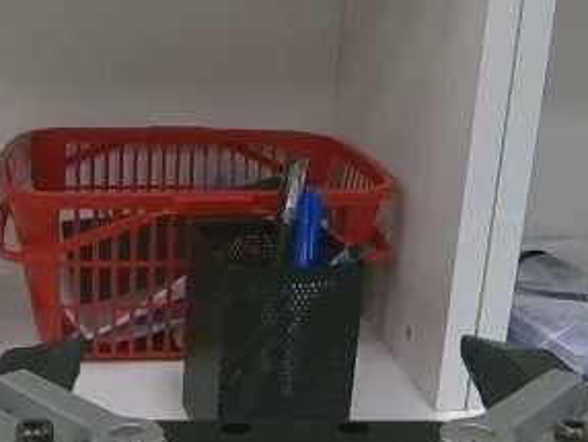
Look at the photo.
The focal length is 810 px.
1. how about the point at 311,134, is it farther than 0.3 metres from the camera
Yep.
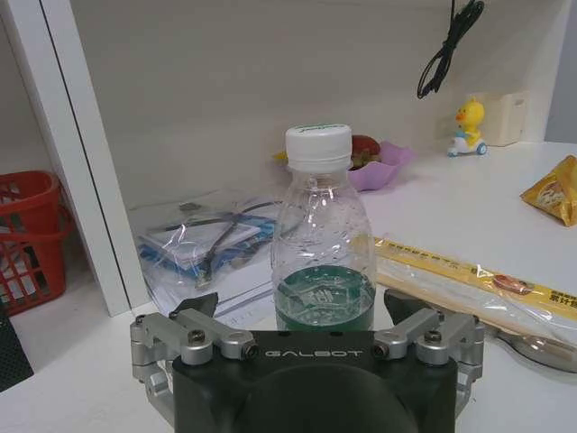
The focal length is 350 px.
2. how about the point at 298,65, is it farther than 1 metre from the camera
Nope.
